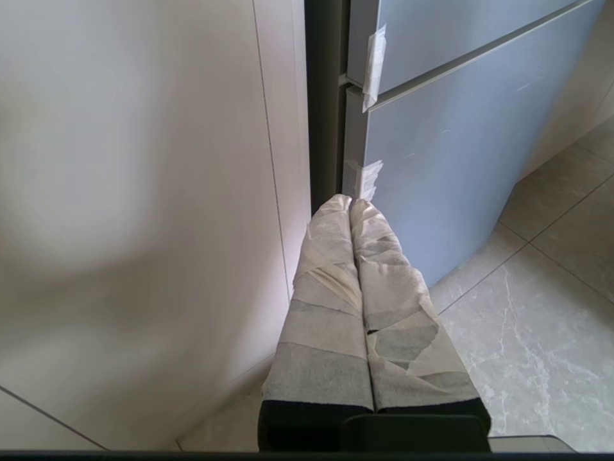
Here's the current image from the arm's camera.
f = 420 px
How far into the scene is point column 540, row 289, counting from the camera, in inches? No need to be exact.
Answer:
49 in
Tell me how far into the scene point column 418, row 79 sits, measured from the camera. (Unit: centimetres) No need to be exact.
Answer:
56 cm
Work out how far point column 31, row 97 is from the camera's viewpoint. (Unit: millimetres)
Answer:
368 mm
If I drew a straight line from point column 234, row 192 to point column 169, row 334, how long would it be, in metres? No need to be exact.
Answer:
0.30 m
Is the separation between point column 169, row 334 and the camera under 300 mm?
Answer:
no
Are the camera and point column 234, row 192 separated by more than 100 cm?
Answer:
no
